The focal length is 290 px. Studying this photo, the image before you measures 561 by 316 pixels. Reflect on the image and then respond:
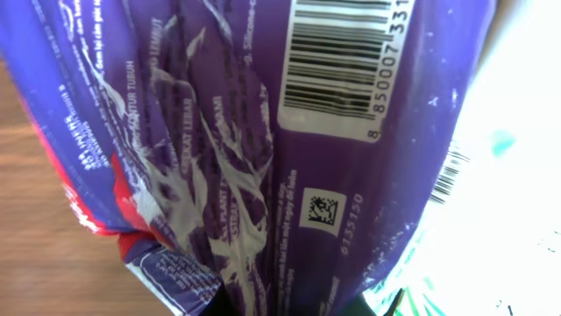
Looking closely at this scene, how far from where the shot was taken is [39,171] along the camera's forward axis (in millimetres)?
142

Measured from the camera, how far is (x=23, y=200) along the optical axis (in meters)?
0.146

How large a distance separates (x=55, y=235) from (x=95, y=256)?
0.077 feet

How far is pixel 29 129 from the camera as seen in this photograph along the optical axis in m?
0.138

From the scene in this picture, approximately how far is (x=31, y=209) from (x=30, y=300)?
0.056 meters

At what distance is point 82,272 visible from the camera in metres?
0.153

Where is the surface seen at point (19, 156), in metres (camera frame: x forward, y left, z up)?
(0.141, 0.131, 0.001)

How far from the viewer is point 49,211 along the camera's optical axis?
0.147m

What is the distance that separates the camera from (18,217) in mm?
148

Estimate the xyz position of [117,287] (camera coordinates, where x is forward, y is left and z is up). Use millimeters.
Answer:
(154, 90, -70)

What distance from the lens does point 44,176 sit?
0.143 metres

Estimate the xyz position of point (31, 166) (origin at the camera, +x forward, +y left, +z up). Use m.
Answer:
(0.142, 0.126, -0.004)

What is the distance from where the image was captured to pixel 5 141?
140 millimetres

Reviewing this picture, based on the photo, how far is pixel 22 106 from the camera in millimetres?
136
